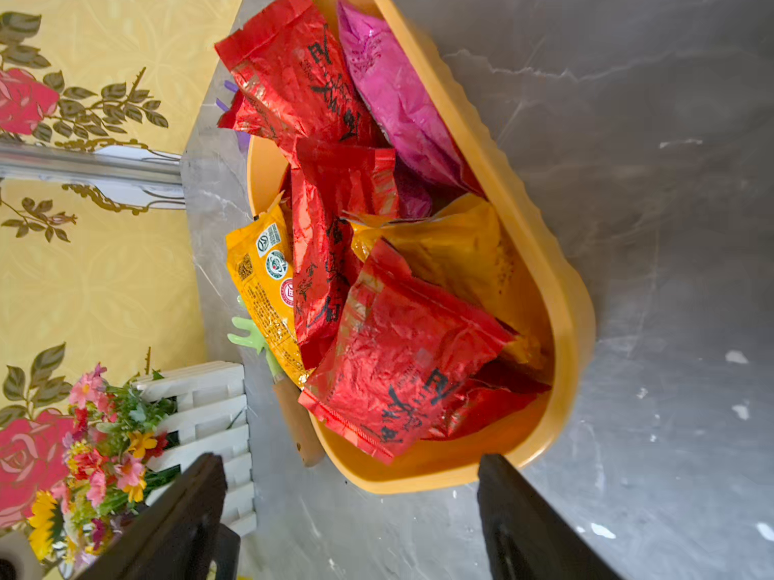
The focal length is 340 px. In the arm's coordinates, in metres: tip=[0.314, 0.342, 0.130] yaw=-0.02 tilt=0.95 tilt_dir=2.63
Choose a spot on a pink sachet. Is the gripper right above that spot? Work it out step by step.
Pink sachet: pixel (393, 93)
Where the gripper would land: (483, 402)
Gap right in the picture ≈ -0.048 m
Gap up in the picture ≈ 0.128 m
Picture right, in the arm's axes = (cos(yaw), sin(yaw)) = (cos(-0.02), sin(-0.02)) = (1.000, -0.020)
Picture up, in the arm's axes = (-sin(yaw), cos(yaw)) = (0.020, 1.000)
Move = gap right * picture right + gap up * picture up = -0.048 * (1.000, -0.020) + 0.128 * (0.020, 1.000) = (-0.045, 0.129) m
Goal = tip + move = (0.314, 0.342) + (-0.045, 0.129) = (0.269, 0.471) m
Distance to move = sqrt((-0.045)^2 + 0.129^2) = 0.137 m
Lined up (within 0.02 m)? 0.137 >= 0.02, so no
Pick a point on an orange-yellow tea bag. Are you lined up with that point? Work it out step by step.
Orange-yellow tea bag: pixel (458, 250)
Where the gripper would land: (483, 402)
Gap right in the picture ≈ 0.005 m, after correcting for the viewing angle (in raw pixels, the point is left of the landing spot)
Gap up in the picture ≈ 0.058 m
Picture right, in the arm's axes = (cos(yaw), sin(yaw)) = (cos(-0.02), sin(-0.02)) = (1.000, -0.020)
Picture up, in the arm's axes = (-sin(yaw), cos(yaw)) = (0.020, 1.000)
Move = gap right * picture right + gap up * picture up = 0.005 * (1.000, -0.020) + 0.058 * (0.020, 1.000) = (0.006, 0.058) m
Goal = tip + move = (0.314, 0.342) + (0.006, 0.058) = (0.320, 0.400) m
Distance to move = sqrt(0.006^2 + 0.058^2) = 0.058 m
Lined up (within 0.02 m)? 0.058 >= 0.02, so no
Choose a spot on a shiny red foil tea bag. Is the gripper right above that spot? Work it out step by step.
Shiny red foil tea bag: pixel (281, 57)
Where the gripper would land: (483, 402)
Gap right in the picture ≈ -0.090 m
Gap up in the picture ≈ 0.148 m
Picture right, in the arm's axes = (cos(yaw), sin(yaw)) = (cos(-0.02), sin(-0.02)) = (1.000, -0.020)
Picture up, in the arm's axes = (-sin(yaw), cos(yaw)) = (0.020, 1.000)
Move = gap right * picture right + gap up * picture up = -0.090 * (1.000, -0.020) + 0.148 * (0.020, 1.000) = (-0.087, 0.150) m
Goal = tip + move = (0.314, 0.342) + (-0.087, 0.150) = (0.227, 0.492) m
Distance to move = sqrt((-0.087)^2 + 0.150^2) = 0.173 m
Lined up (within 0.02 m)? 0.173 >= 0.02, so no
